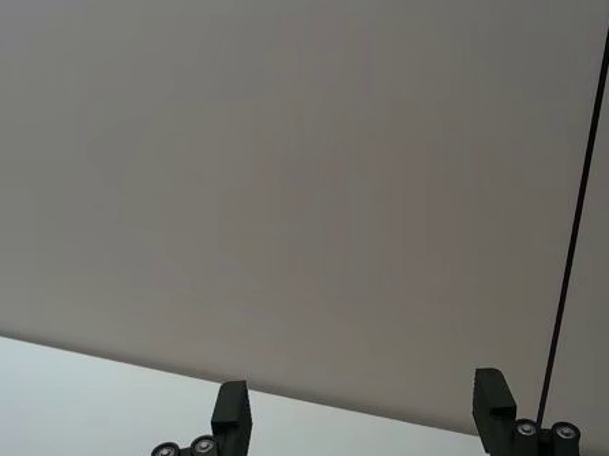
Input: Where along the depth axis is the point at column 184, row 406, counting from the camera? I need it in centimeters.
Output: 46.7 cm.
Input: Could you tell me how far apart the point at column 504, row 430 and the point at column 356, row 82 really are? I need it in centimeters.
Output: 29.1 cm.
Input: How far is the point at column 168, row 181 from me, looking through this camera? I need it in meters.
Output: 0.478 m.
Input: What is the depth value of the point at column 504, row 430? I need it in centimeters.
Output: 13.9 cm.
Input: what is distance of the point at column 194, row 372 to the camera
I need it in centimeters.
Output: 53.2 cm.
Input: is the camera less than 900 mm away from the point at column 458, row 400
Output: Yes.
